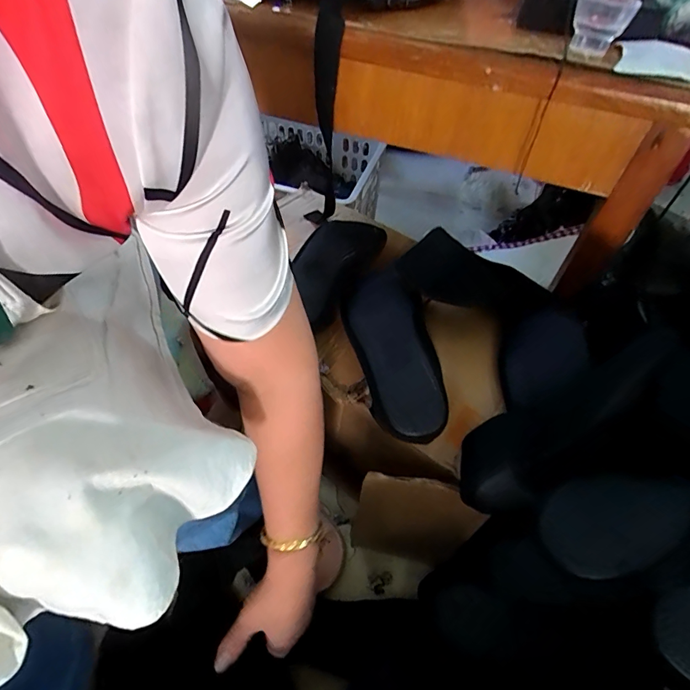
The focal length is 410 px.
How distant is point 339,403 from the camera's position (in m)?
0.502

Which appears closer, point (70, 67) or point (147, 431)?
point (70, 67)

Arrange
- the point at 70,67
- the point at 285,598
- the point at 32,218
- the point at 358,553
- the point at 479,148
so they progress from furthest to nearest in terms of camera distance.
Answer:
the point at 358,553, the point at 479,148, the point at 285,598, the point at 32,218, the point at 70,67

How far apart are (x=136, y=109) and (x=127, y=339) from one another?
0.192 metres

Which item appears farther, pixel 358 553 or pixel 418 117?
pixel 358 553

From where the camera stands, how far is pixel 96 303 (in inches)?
12.52

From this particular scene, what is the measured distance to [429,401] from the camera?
402 mm

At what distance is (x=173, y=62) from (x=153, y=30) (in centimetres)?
1.2

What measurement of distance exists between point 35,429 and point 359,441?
1.234 ft

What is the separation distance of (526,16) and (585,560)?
1.923ft

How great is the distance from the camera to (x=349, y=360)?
51.3 centimetres

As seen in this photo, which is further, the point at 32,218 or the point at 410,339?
the point at 410,339

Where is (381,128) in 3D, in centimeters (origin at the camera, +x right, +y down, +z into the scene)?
(4.5, -27.0, 51.0)

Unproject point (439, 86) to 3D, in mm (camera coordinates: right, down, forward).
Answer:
(106, -291, 460)

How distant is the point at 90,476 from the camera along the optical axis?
0.231 m

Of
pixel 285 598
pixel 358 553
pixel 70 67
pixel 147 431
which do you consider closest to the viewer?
pixel 70 67

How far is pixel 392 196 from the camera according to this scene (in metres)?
1.347

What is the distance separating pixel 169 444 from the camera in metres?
0.271

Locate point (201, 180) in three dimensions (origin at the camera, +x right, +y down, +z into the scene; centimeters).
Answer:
(-7.5, -8.6, 21.4)

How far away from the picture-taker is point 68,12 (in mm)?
145

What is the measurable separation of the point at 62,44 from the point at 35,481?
0.206m

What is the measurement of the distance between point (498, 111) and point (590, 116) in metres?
0.090

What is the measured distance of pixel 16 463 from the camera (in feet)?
0.716
